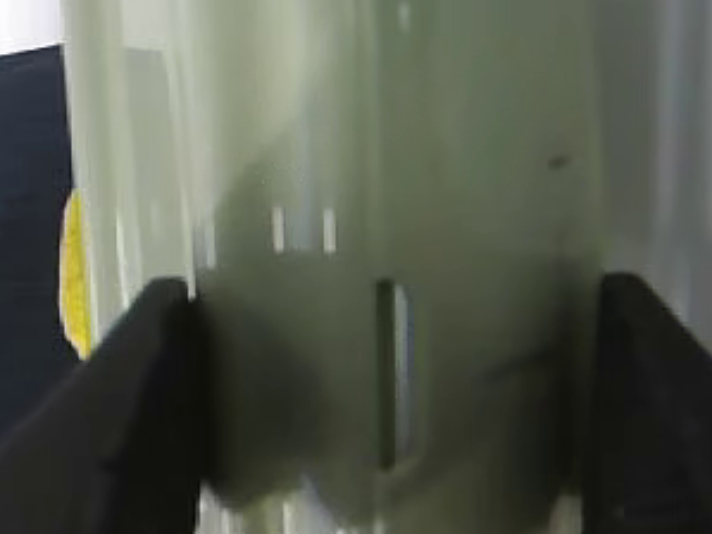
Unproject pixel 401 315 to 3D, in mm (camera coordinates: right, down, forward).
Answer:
(4, 4, 96)

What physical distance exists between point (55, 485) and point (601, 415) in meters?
0.046

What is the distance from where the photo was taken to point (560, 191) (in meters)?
0.097

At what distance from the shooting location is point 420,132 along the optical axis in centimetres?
9.1

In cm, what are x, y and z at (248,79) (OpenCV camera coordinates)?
(-0.9, -1.6, 9.8)

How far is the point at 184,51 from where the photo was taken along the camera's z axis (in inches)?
4.17

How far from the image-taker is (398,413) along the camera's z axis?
9.9cm

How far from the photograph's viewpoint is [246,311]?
106mm

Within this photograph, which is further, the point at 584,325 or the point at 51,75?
the point at 51,75

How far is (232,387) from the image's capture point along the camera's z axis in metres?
0.112

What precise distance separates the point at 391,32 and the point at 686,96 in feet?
0.201

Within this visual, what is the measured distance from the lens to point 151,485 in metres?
0.093

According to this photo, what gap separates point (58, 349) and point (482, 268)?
354mm

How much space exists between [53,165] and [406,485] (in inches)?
14.18

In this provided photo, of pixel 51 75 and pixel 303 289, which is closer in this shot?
pixel 303 289

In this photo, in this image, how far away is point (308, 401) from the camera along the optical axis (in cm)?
10.4

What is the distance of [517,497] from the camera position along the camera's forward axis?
0.348 ft

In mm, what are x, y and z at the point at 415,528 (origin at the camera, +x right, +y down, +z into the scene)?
(5, 22, 104)

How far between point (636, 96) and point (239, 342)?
6.6 centimetres

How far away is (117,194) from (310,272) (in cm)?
6.1

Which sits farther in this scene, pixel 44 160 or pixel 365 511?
pixel 44 160
